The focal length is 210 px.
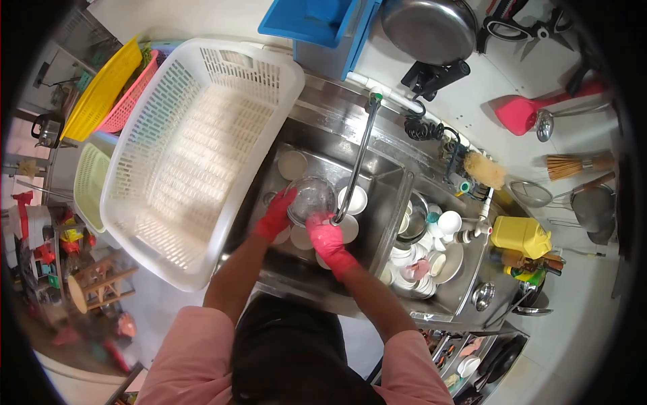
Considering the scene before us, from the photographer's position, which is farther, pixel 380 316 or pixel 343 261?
pixel 343 261

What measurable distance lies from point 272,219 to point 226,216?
0.624 feet

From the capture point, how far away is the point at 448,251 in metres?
0.852

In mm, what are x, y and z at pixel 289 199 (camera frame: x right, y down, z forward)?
(-79, -30, 580)

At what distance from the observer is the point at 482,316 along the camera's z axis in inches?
28.36

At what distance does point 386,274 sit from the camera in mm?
826

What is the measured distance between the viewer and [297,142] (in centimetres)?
82.2

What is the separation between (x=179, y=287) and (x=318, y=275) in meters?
0.551

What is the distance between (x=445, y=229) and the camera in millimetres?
769

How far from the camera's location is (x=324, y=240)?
54.0 centimetres

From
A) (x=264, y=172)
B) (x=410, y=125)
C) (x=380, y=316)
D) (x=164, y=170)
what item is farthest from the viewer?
(x=264, y=172)

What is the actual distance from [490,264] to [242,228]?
110.1cm

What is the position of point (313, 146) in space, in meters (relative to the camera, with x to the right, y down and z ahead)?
(-0.017, -0.256, 0.813)

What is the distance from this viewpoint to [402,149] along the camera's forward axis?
0.609 meters

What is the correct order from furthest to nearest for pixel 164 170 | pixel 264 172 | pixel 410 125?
pixel 264 172 → pixel 164 170 → pixel 410 125

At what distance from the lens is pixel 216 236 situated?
357 mm

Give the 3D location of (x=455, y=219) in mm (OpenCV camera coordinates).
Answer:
(588, 39, 743)

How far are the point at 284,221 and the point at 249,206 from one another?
30.6 centimetres

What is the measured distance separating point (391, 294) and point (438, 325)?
52.1 cm

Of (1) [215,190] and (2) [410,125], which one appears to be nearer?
(2) [410,125]

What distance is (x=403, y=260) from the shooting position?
0.812 meters

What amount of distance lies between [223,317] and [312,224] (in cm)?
33.8
